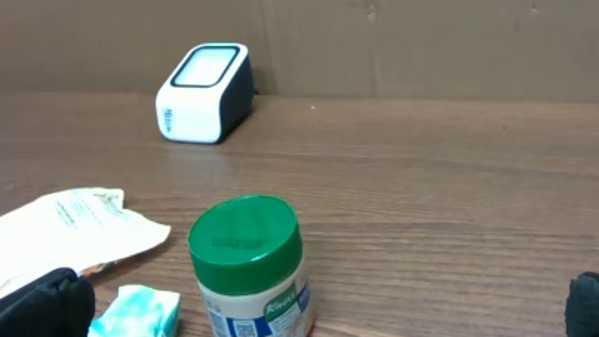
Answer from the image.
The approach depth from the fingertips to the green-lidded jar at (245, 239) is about 6.1 inches.
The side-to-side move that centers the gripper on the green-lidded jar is 2.2 inches left.
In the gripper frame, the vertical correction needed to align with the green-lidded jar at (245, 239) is 4.3 inches down.
